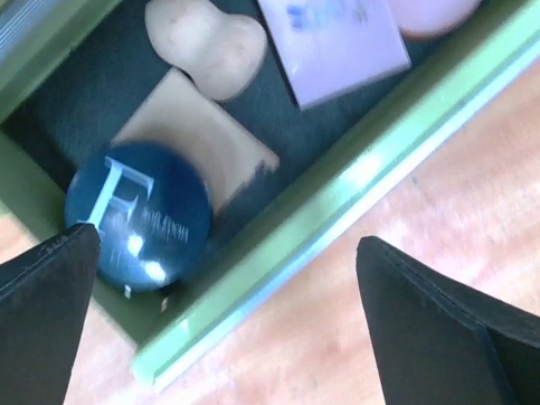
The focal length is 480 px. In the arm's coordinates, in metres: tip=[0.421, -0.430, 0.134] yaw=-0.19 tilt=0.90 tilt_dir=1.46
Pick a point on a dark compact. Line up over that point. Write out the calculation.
Dark compact: pixel (138, 213)
Spot straight below the gripper: (246, 224)
Error right in the picture ≈ -0.044 m
Error up in the picture ≈ 0.006 m
Picture right, in the arm's axes = (cos(yaw), sin(yaw)) = (cos(-0.19), sin(-0.19)) = (0.982, -0.189)
Picture up, in the arm's axes = (-sin(yaw), cos(yaw)) = (0.189, 0.982)
Move = error right × picture right + error up × picture up = -0.044 × (0.982, -0.189) + 0.006 × (0.189, 0.982) = (-0.042, 0.014) m
Target = tip + move = (0.421, -0.430) + (-0.042, 0.014) = (0.379, -0.416) m
Length of the move = √((-0.042)² + 0.014²) = 0.044 m
Lined up before moving (within 0.02 m)? 0.044 ≥ 0.02, so no
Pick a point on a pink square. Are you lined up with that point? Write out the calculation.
Pink square: pixel (328, 2)
Spot straight below the gripper: (246, 224)
Error right in the picture ≈ 0.036 m
Error up in the picture ≈ 0.098 m
Picture right, in the arm's axes = (cos(yaw), sin(yaw)) = (cos(-0.19), sin(-0.19)) = (0.982, -0.189)
Picture up, in the arm's axes = (-sin(yaw), cos(yaw)) = (0.189, 0.982)
Move = error right × picture right + error up × picture up = 0.036 × (0.982, -0.189) + 0.098 × (0.189, 0.982) = (0.054, 0.089) m
Target = tip + move = (0.421, -0.430) + (0.054, 0.089) = (0.475, -0.341) m
Length of the move = √(0.054² + 0.089²) = 0.104 m
Lined up (within 0.02 m)? 0.104 ≥ 0.02, so no
